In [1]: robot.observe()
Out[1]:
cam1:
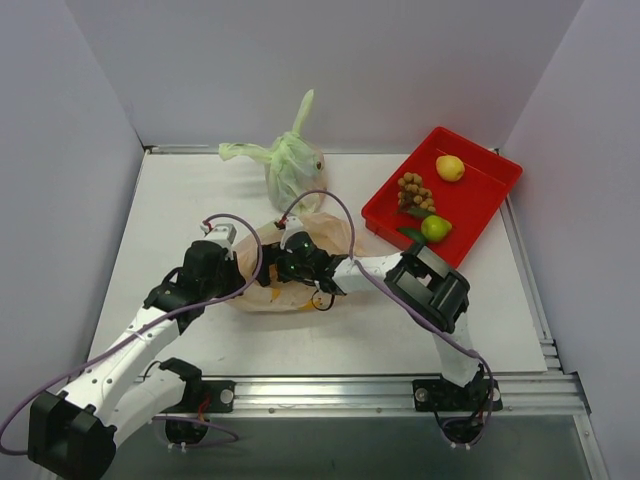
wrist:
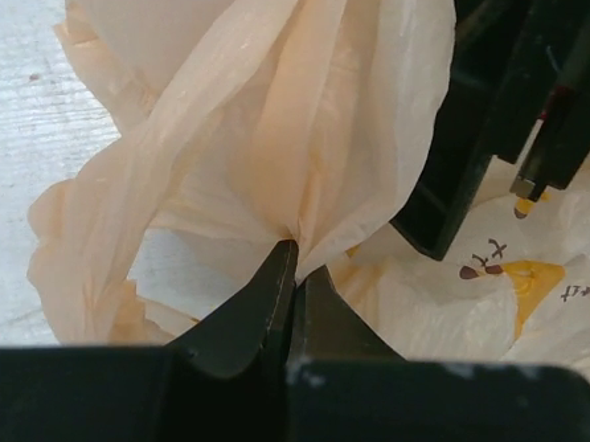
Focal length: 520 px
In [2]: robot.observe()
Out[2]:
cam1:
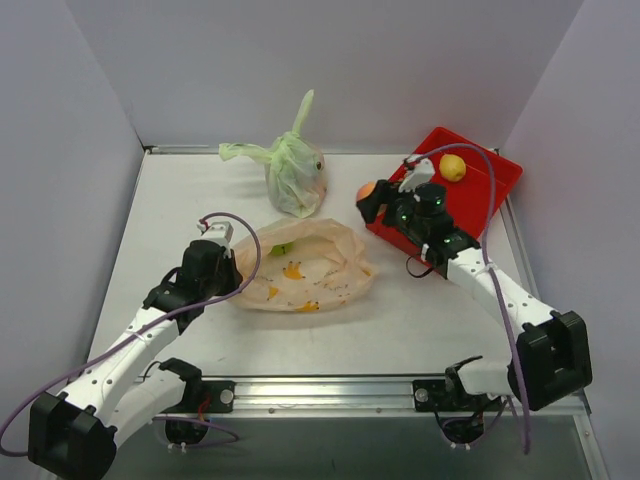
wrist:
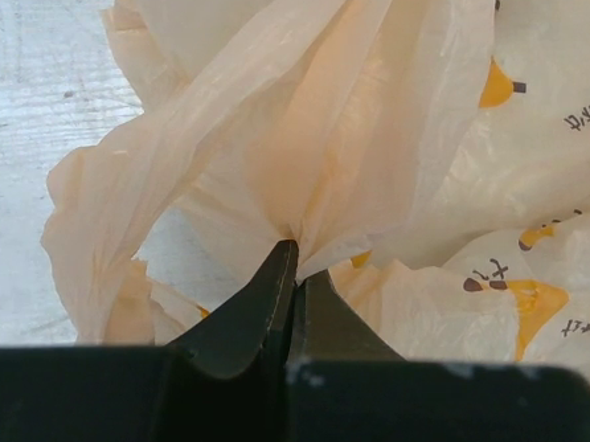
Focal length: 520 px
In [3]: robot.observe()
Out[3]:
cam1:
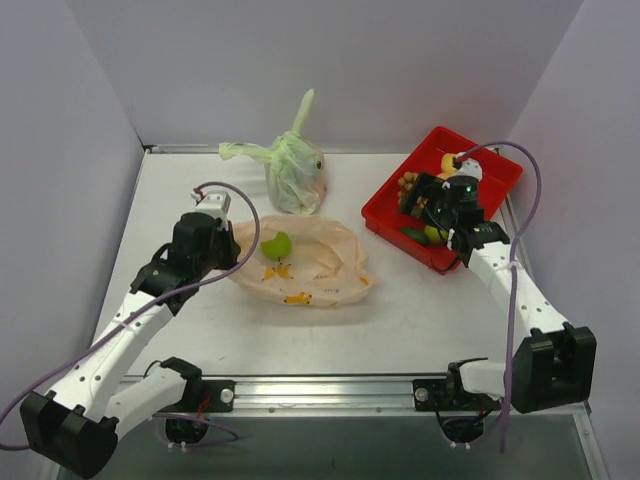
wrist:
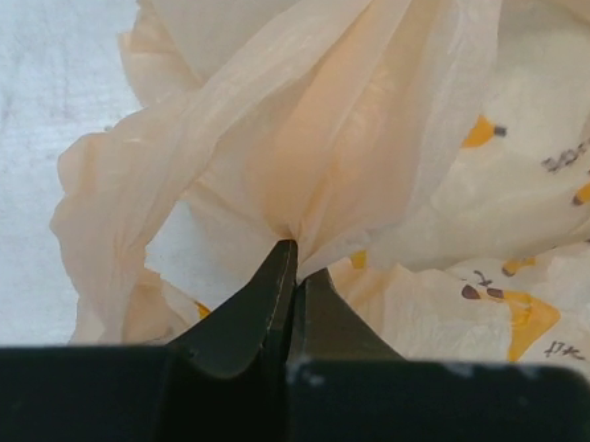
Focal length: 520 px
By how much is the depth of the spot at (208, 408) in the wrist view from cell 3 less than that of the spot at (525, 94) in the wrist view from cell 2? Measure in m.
0.215 metres

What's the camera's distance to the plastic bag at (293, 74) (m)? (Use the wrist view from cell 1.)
0.144 metres

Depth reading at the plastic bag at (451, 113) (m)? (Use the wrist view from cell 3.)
0.150 metres

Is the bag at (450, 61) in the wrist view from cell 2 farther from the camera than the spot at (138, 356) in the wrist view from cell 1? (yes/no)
Yes

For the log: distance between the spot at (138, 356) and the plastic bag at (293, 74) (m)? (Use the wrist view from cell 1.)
0.120 metres

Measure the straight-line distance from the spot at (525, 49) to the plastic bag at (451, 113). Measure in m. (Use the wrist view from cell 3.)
0.158 metres

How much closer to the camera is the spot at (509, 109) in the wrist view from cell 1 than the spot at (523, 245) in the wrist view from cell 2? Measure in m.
0.127 metres

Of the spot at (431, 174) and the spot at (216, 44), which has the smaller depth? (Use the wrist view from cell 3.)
The spot at (431, 174)

